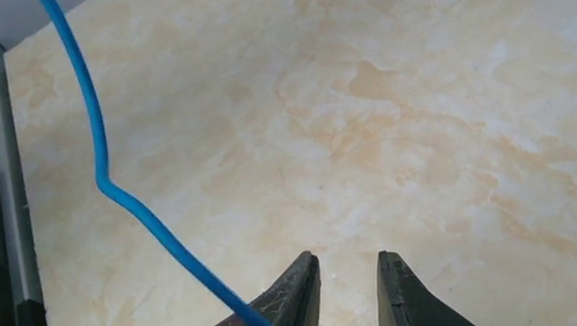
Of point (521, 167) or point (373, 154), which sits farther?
point (373, 154)

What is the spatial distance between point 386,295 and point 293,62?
0.27 m

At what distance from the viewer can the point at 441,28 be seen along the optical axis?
0.32 metres

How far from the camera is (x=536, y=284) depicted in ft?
0.67

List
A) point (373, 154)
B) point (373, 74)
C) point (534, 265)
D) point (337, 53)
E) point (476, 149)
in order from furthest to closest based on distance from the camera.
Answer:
point (337, 53)
point (373, 74)
point (373, 154)
point (476, 149)
point (534, 265)

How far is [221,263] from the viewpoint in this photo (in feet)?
0.93

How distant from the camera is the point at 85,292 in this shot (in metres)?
0.32

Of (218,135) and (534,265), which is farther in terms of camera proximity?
(218,135)

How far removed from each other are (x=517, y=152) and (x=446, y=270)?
0.241 feet

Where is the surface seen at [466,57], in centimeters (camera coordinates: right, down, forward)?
(10.8, -6.4, 29.6)

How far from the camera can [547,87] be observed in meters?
0.26

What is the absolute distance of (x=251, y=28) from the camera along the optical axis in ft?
1.32

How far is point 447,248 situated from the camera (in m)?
0.23

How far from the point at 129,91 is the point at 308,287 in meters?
0.34

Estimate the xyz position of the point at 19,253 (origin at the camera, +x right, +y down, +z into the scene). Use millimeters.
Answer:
(-176, 61, 357)

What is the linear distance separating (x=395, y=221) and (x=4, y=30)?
0.51 m

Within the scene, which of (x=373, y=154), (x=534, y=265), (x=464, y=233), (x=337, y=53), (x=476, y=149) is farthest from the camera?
(x=337, y=53)

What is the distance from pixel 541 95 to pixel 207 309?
0.701 ft

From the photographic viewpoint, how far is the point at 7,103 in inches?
19.47

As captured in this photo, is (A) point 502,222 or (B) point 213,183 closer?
(A) point 502,222

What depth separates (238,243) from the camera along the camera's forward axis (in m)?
0.29

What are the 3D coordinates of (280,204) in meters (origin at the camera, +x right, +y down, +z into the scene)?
(-0.004, 0.024, 0.291)

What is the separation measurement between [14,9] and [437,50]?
0.47 m
